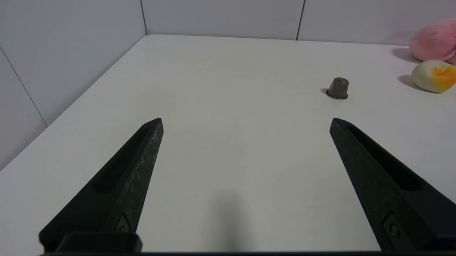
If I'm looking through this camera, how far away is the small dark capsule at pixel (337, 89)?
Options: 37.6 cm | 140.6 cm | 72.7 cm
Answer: 37.6 cm
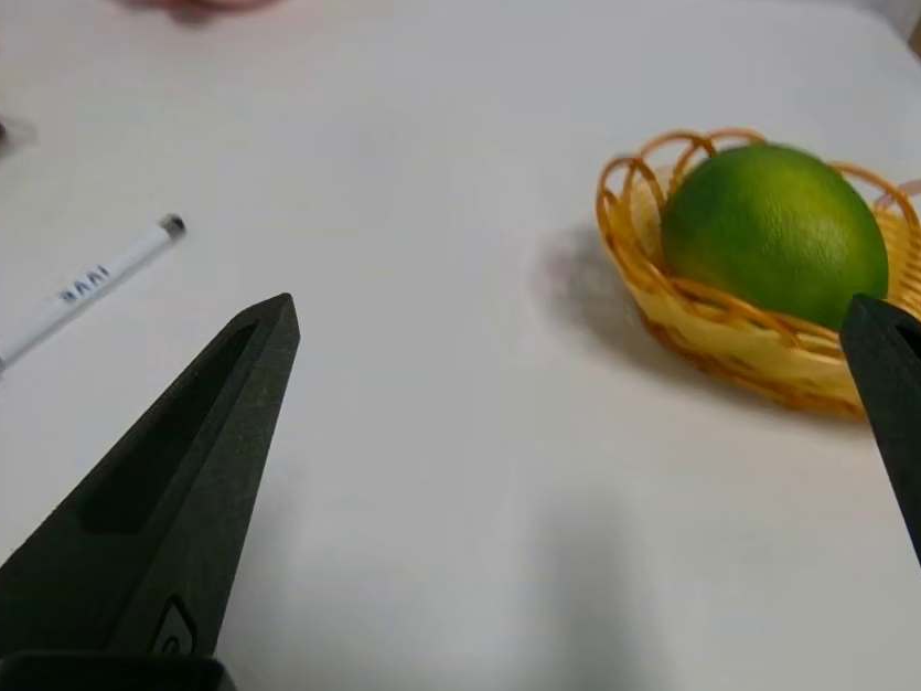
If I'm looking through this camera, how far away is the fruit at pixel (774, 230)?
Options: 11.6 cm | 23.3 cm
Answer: 23.3 cm
